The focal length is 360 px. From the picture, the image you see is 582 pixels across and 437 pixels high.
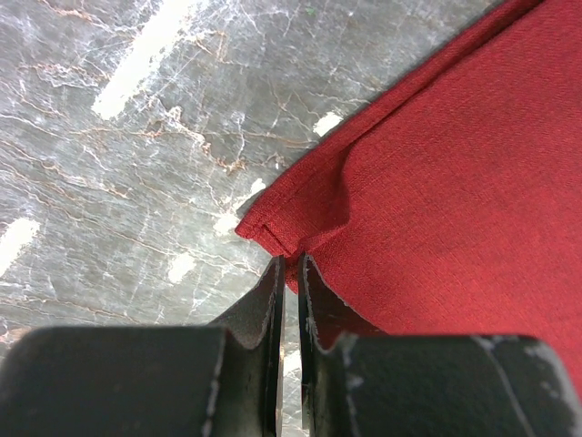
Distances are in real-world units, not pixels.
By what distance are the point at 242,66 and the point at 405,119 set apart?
0.072 m

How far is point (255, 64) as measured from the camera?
0.443 ft

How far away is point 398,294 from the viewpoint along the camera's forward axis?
219mm

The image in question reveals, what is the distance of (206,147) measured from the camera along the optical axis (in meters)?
0.153

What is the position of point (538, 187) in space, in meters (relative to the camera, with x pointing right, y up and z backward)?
(0.125, 0.017, -0.182)

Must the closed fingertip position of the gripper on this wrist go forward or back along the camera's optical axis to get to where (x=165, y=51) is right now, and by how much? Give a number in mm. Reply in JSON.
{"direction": "back", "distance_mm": 19}

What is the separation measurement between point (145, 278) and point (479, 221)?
0.605ft

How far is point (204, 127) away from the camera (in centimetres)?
14.8

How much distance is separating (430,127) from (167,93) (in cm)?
11.2

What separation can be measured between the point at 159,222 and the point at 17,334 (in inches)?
4.99

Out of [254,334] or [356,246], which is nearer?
[254,334]

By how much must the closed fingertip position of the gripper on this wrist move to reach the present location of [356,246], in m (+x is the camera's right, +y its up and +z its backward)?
(0.035, 0.004, -0.045)

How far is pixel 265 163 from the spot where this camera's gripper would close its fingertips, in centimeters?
4.7

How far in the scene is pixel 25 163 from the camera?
15.0 cm

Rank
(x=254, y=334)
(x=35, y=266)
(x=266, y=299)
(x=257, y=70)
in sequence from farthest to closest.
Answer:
(x=35, y=266)
(x=257, y=70)
(x=266, y=299)
(x=254, y=334)

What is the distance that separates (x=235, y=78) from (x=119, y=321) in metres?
0.161

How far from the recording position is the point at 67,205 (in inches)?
6.43

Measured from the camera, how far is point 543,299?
0.235m

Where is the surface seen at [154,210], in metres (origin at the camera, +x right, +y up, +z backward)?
(-0.068, 0.004, -0.169)

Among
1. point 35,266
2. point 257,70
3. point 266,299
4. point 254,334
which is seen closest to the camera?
point 254,334

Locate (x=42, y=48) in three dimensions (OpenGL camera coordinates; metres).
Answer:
(-0.091, 0.061, -0.126)

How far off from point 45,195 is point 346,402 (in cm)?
17.7

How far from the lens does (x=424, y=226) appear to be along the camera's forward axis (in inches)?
7.50

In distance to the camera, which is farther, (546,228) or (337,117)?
(546,228)

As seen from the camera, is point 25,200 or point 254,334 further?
point 25,200

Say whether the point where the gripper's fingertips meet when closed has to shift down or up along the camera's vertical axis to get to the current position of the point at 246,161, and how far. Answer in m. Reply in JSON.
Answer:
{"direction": "up", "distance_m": 0.044}

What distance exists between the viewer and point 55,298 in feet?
0.646
